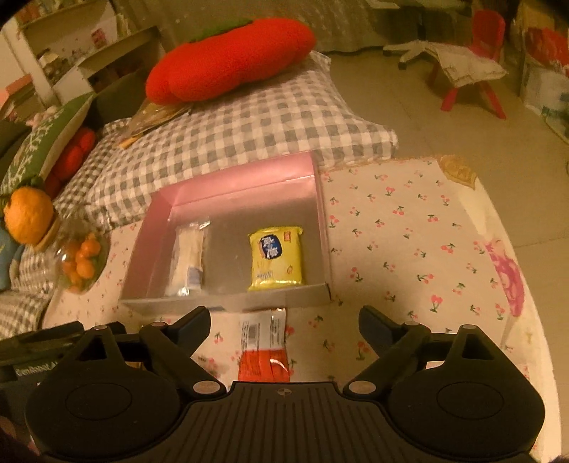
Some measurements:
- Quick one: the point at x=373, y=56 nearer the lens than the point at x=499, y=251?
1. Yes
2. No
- 2. No
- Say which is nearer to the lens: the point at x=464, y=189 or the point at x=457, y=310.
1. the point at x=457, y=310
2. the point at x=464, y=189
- 1. the point at x=457, y=310
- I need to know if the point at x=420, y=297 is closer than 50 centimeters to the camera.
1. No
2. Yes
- 2. Yes
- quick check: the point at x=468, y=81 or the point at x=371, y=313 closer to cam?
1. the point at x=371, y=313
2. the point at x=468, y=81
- 1. the point at x=371, y=313
